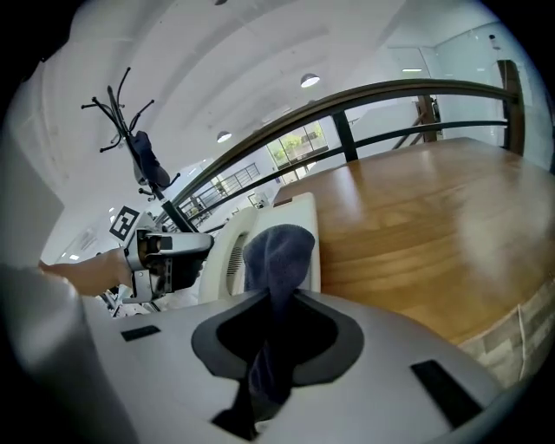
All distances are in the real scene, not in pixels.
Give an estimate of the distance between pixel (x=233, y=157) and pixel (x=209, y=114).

532.6 cm

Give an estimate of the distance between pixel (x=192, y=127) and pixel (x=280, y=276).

607.2 cm

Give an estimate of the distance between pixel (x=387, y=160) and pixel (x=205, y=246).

58.4 cm

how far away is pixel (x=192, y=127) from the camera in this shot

366.4 cm

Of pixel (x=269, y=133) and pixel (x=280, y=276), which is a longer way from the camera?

pixel (x=269, y=133)

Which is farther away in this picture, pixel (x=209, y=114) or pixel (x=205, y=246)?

pixel (x=209, y=114)

